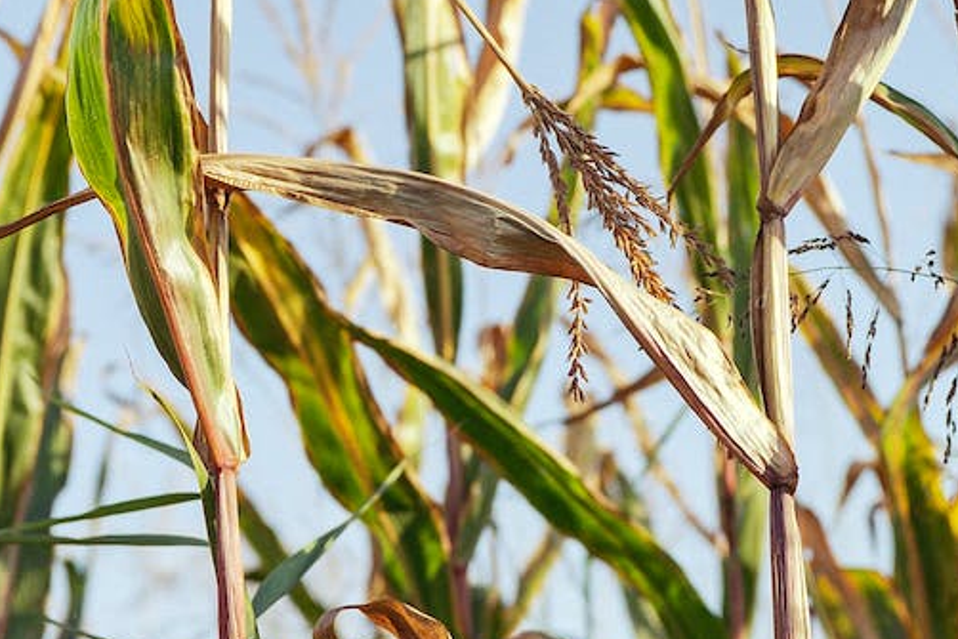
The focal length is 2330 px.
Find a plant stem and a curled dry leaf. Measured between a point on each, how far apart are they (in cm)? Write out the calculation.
Plant stem: at (768, 216), depth ≈ 116.6 cm
Curled dry leaf: at (529, 254), depth ≈ 112.4 cm
Difference across the image ≈ 12.3 cm
Depth difference = 116.6 − 112.4 = 4.2 cm
Distance = √(difference across the image² + depth difference²) = √(12.3² + 4.2²) = 13.0 cm
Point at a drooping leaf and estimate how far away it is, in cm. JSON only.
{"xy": [149, 75], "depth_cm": 113.1}
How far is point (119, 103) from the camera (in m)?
1.122
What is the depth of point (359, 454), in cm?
146.8
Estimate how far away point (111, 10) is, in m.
1.126
